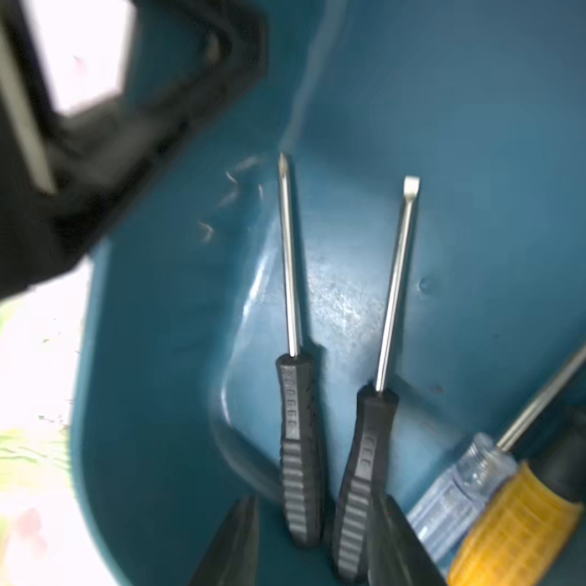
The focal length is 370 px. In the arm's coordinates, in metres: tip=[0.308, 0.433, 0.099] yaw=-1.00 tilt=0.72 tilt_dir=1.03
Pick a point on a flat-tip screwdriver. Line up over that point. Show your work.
Flat-tip screwdriver: pixel (363, 457)
Spot straight below the gripper: (352, 477)
Offset right in the picture ≈ 0.004 m
Offset up in the picture ≈ 0.007 m
Picture right, in the arm's axes = (cos(yaw), sin(yaw)) = (cos(-1.00), sin(-1.00)) = (0.540, -0.841)
Picture up, in the arm's axes = (-sin(yaw), cos(yaw)) = (0.841, 0.540)
Move = offset right * picture right + offset up * picture up = 0.004 * (0.540, -0.841) + 0.007 * (0.841, 0.540) = (0.008, 0.000) m
Goal = tip + move = (0.308, 0.433) + (0.008, 0.000) = (0.316, 0.433) m
Distance to move = sqrt(0.008^2 + 0.000^2) = 0.008 m
Lined up before the move (within 0.02 m)? 0.008 < 0.02, so yes
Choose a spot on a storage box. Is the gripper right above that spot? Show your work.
Storage box: pixel (529, 123)
Spot straight below the gripper: (352, 477)
Offset right in the picture ≈ 0.062 m
Offset up in the picture ≈ 0.105 m
Picture right, in the arm's axes = (cos(yaw), sin(yaw)) = (cos(-1.00), sin(-1.00)) = (0.540, -0.841)
Picture up, in the arm's axes = (-sin(yaw), cos(yaw)) = (0.841, 0.540)
Move = offset right * picture right + offset up * picture up = 0.062 * (0.540, -0.841) + 0.105 * (0.841, 0.540) = (0.122, 0.005) m
Goal = tip + move = (0.308, 0.433) + (0.122, 0.005) = (0.430, 0.438) m
Distance to move = sqrt(0.122^2 + 0.005^2) = 0.122 m
Lined up (within 0.02 m)? 0.122 >= 0.02, so no
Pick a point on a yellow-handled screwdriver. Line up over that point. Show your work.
Yellow-handled screwdriver: pixel (524, 525)
Spot straight below the gripper: (352, 477)
Offset right in the picture ≈ 0.055 m
Offset up in the picture ≈ -0.008 m
Picture right, in the arm's axes = (cos(yaw), sin(yaw)) = (cos(-1.00), sin(-1.00)) = (0.540, -0.841)
Picture up, in the arm's axes = (-sin(yaw), cos(yaw)) = (0.841, 0.540)
Move = offset right * picture right + offset up * picture up = 0.055 * (0.540, -0.841) + (-0.008) * (0.841, 0.540) = (0.023, -0.051) m
Goal = tip + move = (0.308, 0.433) + (0.023, -0.051) = (0.331, 0.382) m
Distance to move = sqrt(0.023^2 + (-0.051)^2) = 0.056 m
Lined up before the move (within 0.02 m)? 0.056 >= 0.02, so no
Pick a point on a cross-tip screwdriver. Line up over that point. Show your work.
Cross-tip screwdriver: pixel (299, 439)
Spot straight below the gripper: (352, 477)
Offset right in the picture ≈ -0.019 m
Offset up in the picture ≈ 0.012 m
Picture right, in the arm's axes = (cos(yaw), sin(yaw)) = (cos(-1.00), sin(-1.00)) = (0.540, -0.841)
Picture up, in the arm's axes = (-sin(yaw), cos(yaw)) = (0.841, 0.540)
Move = offset right * picture right + offset up * picture up = -0.019 * (0.540, -0.841) + 0.012 * (0.841, 0.540) = (0.000, 0.022) m
Goal = tip + move = (0.308, 0.433) + (0.000, 0.022) = (0.308, 0.455) m
Distance to move = sqrt(0.000^2 + 0.022^2) = 0.022 m
Lined up before the move (within 0.02 m)? 0.022 >= 0.02, so no
